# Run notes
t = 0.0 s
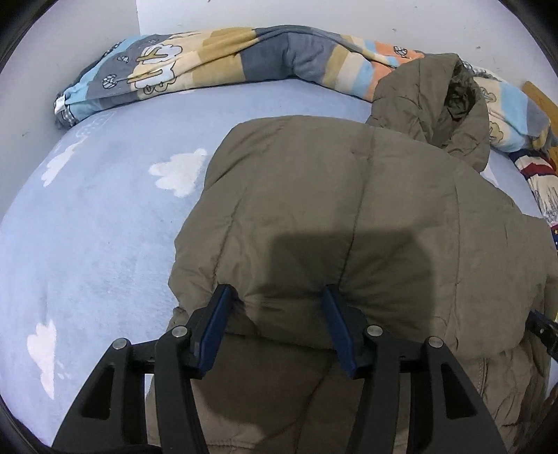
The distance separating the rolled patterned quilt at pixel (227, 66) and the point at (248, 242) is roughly 419 millimeters.
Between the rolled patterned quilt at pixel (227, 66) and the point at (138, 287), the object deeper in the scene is the rolled patterned quilt at pixel (227, 66).
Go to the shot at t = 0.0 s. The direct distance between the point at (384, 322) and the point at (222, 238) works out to 102 millimeters.
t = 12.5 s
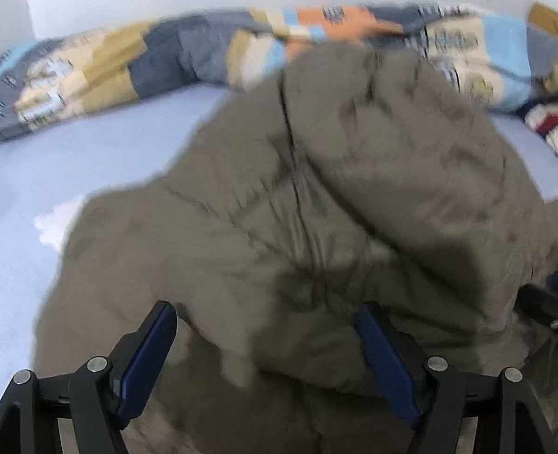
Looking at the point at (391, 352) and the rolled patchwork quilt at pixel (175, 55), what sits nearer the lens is the point at (391, 352).
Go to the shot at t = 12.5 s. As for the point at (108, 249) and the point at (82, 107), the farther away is the point at (82, 107).
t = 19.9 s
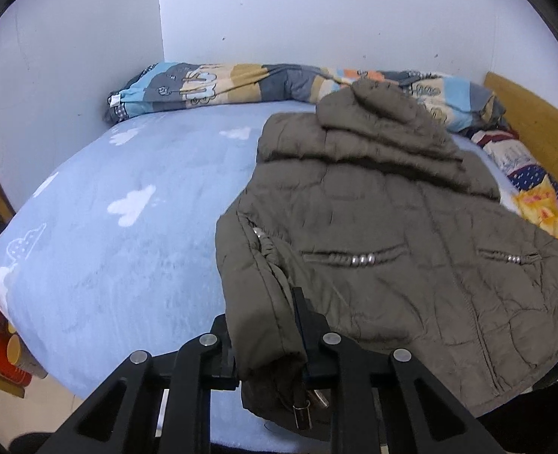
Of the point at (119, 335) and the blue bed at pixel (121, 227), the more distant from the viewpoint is the blue bed at pixel (121, 227).
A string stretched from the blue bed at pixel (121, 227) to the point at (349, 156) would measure 366 millimeters.
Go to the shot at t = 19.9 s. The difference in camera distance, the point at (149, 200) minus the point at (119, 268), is 102 millimeters.
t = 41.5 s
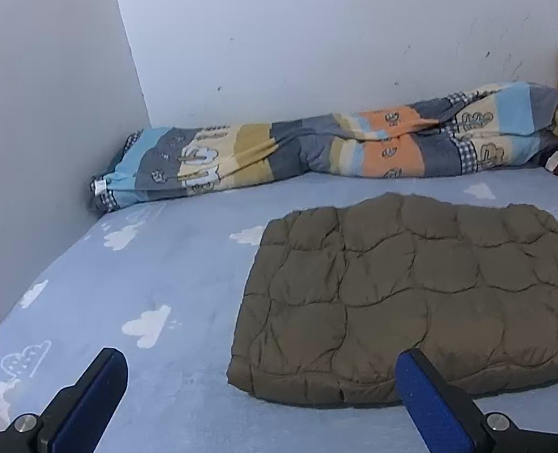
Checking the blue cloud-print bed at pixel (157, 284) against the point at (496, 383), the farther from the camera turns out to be the blue cloud-print bed at pixel (157, 284).
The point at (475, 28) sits 1031 millimeters from the camera.
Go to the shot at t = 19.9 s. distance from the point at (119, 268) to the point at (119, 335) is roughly 93 millimeters
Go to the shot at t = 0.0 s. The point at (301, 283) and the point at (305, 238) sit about 23 millimeters from each other.
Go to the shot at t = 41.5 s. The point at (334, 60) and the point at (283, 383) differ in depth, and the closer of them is the point at (283, 383).
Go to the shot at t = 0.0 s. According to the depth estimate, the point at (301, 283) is 108 millimeters from the camera.
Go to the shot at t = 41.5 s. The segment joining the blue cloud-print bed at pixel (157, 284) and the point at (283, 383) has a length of 384 millimeters.
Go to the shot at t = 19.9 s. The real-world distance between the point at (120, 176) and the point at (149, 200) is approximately 144 millimeters.
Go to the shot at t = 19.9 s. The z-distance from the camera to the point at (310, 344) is 77 millimeters.
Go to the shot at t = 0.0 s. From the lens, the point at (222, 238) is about 123 millimeters away.
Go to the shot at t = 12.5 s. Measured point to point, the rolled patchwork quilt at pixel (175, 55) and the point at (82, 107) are 203 millimeters apart.
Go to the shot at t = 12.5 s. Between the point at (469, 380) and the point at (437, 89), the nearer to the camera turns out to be the point at (469, 380).
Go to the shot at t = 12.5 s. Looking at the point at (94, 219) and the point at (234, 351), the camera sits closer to the point at (234, 351).
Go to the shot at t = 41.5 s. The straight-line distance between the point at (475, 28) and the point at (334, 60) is 644 millimeters.
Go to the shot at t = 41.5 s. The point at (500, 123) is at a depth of 816 millimeters.
